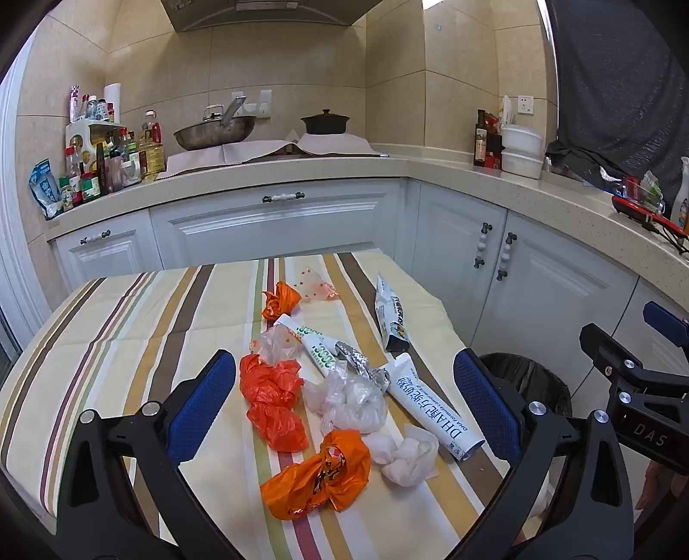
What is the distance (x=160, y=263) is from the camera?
25.13 inches

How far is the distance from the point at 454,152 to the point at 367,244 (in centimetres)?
52.0

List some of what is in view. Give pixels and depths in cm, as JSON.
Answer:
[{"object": "trash", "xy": [327, 405], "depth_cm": 20.8}, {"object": "table", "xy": [120, 327], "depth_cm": 30.5}]

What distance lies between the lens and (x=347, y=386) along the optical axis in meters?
0.216

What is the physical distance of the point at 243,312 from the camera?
360mm

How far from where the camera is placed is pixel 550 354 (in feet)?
1.451

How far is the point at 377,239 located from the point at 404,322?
1.901 ft

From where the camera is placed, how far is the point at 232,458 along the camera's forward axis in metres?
0.173

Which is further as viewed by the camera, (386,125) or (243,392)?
(386,125)

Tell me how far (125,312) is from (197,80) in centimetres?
109.3

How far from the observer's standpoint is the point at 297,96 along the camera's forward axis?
3.362 feet

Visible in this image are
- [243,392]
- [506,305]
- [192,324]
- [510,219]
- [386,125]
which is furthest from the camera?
[386,125]

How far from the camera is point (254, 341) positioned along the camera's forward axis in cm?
27.7

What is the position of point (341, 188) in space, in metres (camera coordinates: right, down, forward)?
(-0.012, -0.266, 0.757)

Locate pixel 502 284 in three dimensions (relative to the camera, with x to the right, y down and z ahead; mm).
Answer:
(377, 12, 560)

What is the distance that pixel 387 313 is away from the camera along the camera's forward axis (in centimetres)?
32.7

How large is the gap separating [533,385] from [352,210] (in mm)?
697

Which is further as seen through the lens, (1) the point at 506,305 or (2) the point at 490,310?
(2) the point at 490,310
